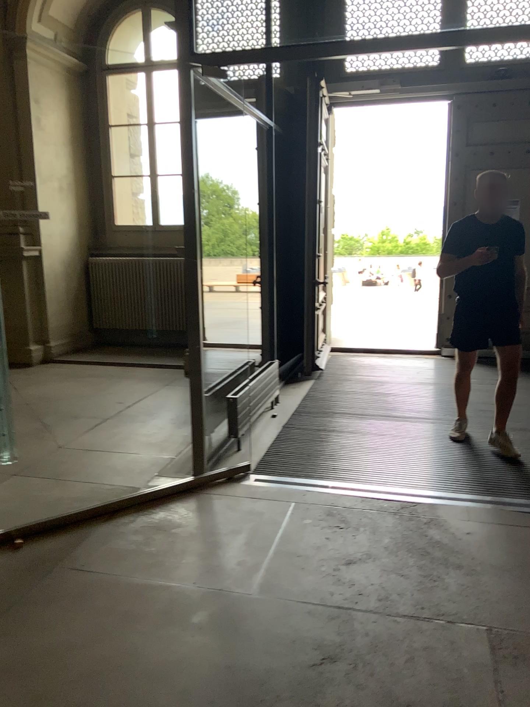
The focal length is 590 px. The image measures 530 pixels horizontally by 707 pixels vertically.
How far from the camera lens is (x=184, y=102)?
315 centimetres

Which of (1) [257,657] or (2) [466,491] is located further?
(2) [466,491]

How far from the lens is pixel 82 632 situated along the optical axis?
213 cm

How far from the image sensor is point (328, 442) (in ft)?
13.4

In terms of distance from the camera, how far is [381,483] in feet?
11.1

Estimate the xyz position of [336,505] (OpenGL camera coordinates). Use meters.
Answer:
(0.38, -0.82, -3.12)

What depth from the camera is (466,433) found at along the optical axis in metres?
4.16

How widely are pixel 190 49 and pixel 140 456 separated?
2.44m

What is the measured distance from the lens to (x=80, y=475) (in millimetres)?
3531

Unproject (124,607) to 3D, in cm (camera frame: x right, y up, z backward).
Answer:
(-55, -99, -227)

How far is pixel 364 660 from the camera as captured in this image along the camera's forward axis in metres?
1.98

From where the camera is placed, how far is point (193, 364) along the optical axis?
338cm

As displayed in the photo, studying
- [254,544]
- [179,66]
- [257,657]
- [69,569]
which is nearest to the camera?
[257,657]

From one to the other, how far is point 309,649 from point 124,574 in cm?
89

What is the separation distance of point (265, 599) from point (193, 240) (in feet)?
6.18

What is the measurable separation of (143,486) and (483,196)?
8.89 ft

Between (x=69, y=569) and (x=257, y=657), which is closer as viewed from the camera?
(x=257, y=657)

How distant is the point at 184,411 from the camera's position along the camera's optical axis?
4.70m

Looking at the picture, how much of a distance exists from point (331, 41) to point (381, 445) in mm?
2476

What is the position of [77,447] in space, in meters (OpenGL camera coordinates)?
(-1.28, -0.65, -3.98)

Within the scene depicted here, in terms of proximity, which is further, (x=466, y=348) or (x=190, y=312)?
(x=466, y=348)

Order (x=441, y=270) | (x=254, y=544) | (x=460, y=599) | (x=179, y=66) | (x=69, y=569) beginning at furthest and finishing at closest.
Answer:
1. (x=441, y=270)
2. (x=179, y=66)
3. (x=254, y=544)
4. (x=69, y=569)
5. (x=460, y=599)

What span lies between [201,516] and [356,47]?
8.19 ft
